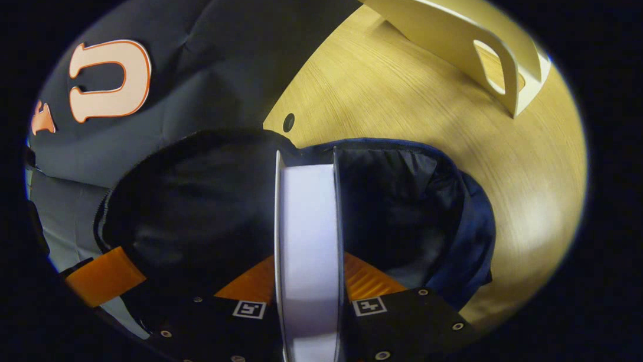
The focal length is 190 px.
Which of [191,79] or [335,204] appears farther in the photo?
[191,79]

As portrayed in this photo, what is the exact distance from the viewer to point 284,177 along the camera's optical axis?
123mm

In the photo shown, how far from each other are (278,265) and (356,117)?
285mm

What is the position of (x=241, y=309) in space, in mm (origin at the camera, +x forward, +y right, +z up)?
(63, -35, -68)

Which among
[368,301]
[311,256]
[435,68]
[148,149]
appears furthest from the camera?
[148,149]

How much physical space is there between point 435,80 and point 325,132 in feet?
0.777

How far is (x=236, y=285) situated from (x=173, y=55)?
46.6 cm

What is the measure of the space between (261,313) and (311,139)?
376mm

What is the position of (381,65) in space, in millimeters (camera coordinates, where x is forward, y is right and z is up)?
(256, 108, 216)

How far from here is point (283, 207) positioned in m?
0.116

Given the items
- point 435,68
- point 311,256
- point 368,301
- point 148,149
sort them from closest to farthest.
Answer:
point 368,301 < point 311,256 < point 435,68 < point 148,149

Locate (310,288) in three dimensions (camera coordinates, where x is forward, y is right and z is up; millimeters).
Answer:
(96, -4, -72)

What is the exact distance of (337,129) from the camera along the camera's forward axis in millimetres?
339

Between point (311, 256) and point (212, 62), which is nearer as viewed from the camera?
point (311, 256)

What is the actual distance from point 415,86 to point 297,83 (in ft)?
1.107

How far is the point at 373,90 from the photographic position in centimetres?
27.5

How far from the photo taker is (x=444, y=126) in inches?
7.67

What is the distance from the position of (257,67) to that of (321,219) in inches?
17.88

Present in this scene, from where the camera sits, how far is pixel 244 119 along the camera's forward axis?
21.22 inches

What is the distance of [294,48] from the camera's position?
363mm

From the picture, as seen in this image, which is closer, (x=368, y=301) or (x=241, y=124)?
(x=368, y=301)

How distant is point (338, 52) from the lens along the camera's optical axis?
1.091 ft

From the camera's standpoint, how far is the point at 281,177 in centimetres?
12.3
